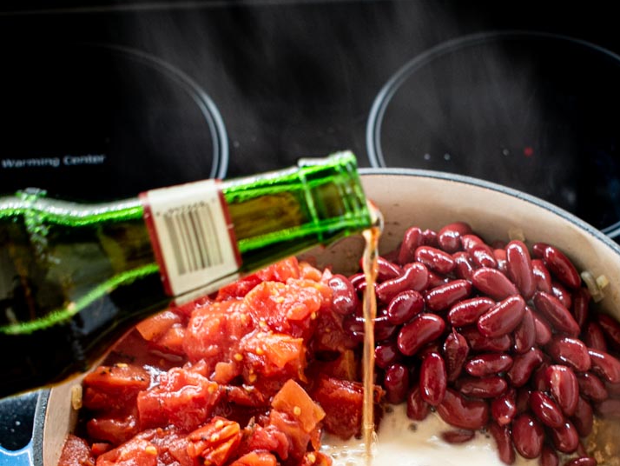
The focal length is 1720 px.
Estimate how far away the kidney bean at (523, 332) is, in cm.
78.5
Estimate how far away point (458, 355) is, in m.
0.785
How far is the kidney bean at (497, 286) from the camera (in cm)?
78.2
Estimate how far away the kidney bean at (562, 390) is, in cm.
78.1
